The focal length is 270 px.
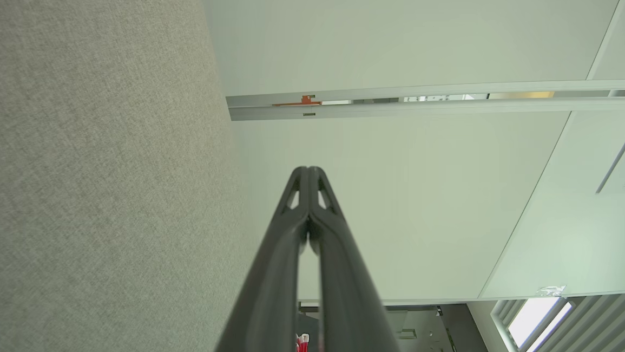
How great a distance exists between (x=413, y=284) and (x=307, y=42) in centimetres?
109.7

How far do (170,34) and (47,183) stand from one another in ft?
0.600

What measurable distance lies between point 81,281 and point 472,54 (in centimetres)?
82.4

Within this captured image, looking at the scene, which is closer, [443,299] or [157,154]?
[157,154]

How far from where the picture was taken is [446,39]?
2.072ft

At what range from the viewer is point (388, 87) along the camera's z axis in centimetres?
70.3

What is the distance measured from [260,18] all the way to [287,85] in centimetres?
17.3

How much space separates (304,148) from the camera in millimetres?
812

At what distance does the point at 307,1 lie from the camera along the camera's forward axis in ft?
1.914

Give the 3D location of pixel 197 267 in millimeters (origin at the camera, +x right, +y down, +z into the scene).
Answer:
(-128, 102, 292)

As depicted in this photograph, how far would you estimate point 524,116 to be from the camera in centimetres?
75.0

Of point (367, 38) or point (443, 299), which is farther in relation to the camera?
point (443, 299)

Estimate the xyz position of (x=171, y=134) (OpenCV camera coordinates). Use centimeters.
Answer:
(-13.5, -4.0, 24.4)

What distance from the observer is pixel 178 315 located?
0.837ft

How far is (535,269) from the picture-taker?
112.8 centimetres

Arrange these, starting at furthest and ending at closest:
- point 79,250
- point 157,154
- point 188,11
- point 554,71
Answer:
point 554,71
point 188,11
point 157,154
point 79,250

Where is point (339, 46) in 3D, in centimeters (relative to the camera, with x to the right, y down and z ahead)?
(6.8, -32.4, 64.3)

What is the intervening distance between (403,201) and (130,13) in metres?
0.902

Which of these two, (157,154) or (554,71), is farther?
(554,71)

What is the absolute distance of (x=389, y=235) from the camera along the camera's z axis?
3.398 feet

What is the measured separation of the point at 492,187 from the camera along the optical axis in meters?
0.897

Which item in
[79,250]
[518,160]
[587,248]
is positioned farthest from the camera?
[587,248]

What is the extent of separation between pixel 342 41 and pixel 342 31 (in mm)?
23
